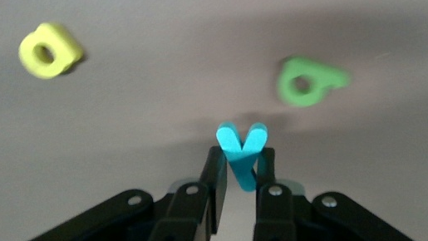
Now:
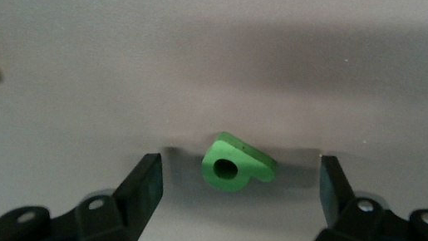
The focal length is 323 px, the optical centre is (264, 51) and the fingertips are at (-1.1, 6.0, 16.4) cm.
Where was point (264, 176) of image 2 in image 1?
[341, 81]
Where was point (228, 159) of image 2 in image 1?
[304, 73]
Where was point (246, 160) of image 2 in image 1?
[321, 72]
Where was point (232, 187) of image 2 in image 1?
[314, 99]
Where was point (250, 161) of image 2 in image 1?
[324, 72]
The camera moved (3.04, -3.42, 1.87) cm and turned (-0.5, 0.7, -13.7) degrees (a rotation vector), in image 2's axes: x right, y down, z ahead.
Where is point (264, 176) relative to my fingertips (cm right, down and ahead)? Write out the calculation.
Match in image 1: (341, 81)
Lens distortion: small
With the camera's turn undone = (341, 81) rotated by (0.5, -0.7, 13.7) degrees = (328, 95)
Shift in y = 95 - 176 = -81 px
Pixels from centre = 95 - 51 = 44 px
Depth = (focal length × move down - pixels from centre × move ahead) / shift = (323 × (-3.42) - 44 × 1.87) / (-81) = (-1104.66 - 82.28) / (-81) = -1186.94 / (-81) = 14.7 cm
Right of the camera = (x - centre x) × depth / focal length = (264 - 264) × 14.7 / 323 = 0.0 cm
Down from the camera = (y - centre y) × depth / focal length = (176 - 51) × 14.7 / 323 = 5.7 cm
Offset = (right, down, depth) - fingertips = (0.0, 5.7, 14.7) - (-1.1, 6.0, 16.4) = (1.1, -0.3, -1.7) cm
Would closing now pinch that exact spot? yes
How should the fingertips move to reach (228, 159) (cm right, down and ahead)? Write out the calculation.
Match in image 1: (304, 73)
Lens distortion: small
With the camera's turn undone = (304, 73) rotated by (0.5, -0.7, 13.7) degrees = (294, 79)
Shift in y = 79 - 159 = -80 px
Pixels from centre = 79 - 51 = 28 px
Depth = (focal length × move down - pixels from centre × move ahead) / shift = (323 × (-3.42) - 28 × 1.87) / (-80) = (-1104.66 - 52.36) / (-80) = -1157.02 / (-80) = 14.5 cm
Right of the camera = (x - centre x) × depth / focal length = (228 - 264) × 14.5 / 323 = -1.6 cm
Down from the camera = (y - centre y) × depth / focal length = (159 - 51) × 14.5 / 323 = 4.8 cm
Offset = (right, down, depth) - fingertips = (-1.6, 4.8, 14.5) - (-1.1, 6.0, 16.4) = (-0.5, -1.2, -1.9) cm
Would closing now pinch that exact spot? maybe
